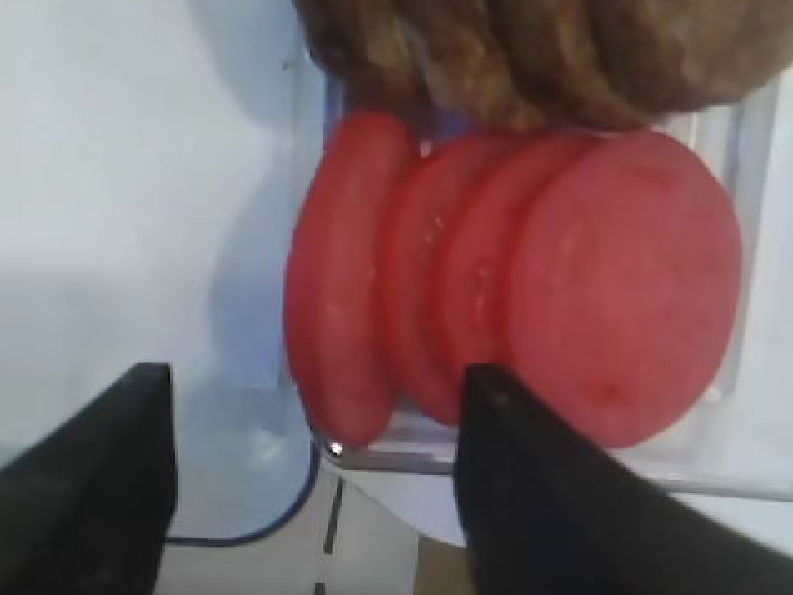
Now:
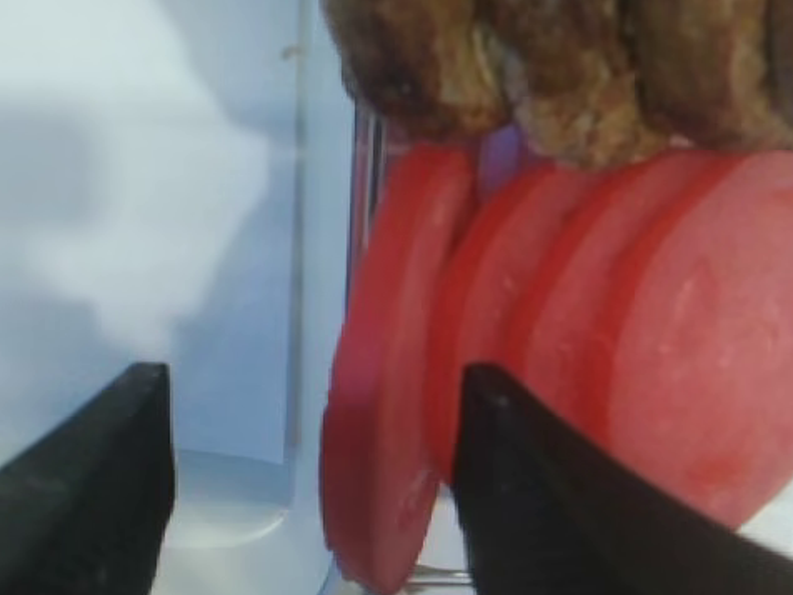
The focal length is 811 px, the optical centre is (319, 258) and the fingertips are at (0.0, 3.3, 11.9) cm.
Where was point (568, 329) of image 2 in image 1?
[479, 258]
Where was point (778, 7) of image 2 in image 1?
[597, 8]
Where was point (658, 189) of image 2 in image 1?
[544, 158]
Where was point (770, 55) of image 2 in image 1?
[598, 43]
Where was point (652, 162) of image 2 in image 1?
[539, 138]
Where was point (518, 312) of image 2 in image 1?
[442, 245]
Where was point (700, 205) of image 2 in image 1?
[576, 168]
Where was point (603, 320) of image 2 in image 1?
[506, 252]
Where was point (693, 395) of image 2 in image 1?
[584, 321]
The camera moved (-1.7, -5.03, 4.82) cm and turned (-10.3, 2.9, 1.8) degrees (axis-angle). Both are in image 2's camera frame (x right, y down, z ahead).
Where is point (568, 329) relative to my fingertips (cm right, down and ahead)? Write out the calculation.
Match in image 1: (479, 258)
Lens distortion: small
With the camera's turn undone = (479, 258) rotated by (10.3, -2.9, -1.8) degrees = (437, 107)
Shift in y = 107 - 329 = -222 px
Pixels from centre = 107 - 258 = -151 px
Depth = (focal length * move down - pixels from centre * move ahead) / shift = (811 * (-5.03) - (-151) * 4.82) / (-222) = (-4079.33 - (-727.82)) / (-222) = -3351.51 / (-222) = 15.1 cm
Right of the camera = (x - centre x) * depth / focal length = (568 - 319) * 15.1 / 811 = 4.6 cm
Down from the camera = (y - centre y) * depth / focal length = (329 - 258) * 15.1 / 811 = 1.3 cm
From the fingertips = (right, down, depth) - fingertips = (4.6, 1.3, 15.1) - (0.0, 3.3, 11.9) = (4.6, -2.0, 3.2) cm
Between the fingers? no
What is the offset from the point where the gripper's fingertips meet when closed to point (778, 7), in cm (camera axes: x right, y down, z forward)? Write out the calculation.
Match in image 1: (597, 8)
Lens distortion: small
With the camera's turn undone = (597, 8) rotated by (10.3, -2.9, -1.8) degrees = (560, -166)
Shift in x = 560 - 778 = -218 px
Pixels from centre = 560 - 319 = 241 px
Depth = (focal length * move right - pixels from centre * move ahead) / shift = (811 * (-1.7) - 241 * 4.82) / (-218) = (-1378.7 - 1161.62) / (-218) = -2540.32 / (-218) = 11.7 cm
Right of the camera = (x - centre x) * depth / focal length = (778 - 319) * 11.7 / 811 = 6.6 cm
Down from the camera = (y - centre y) * depth / focal length = (7 - 258) * 11.7 / 811 = -3.6 cm
From the fingertips = (right, down, depth) - fingertips = (6.6, -3.6, 11.7) - (0.0, 3.3, 11.9) = (6.6, -6.9, -0.2) cm
Between the fingers? no
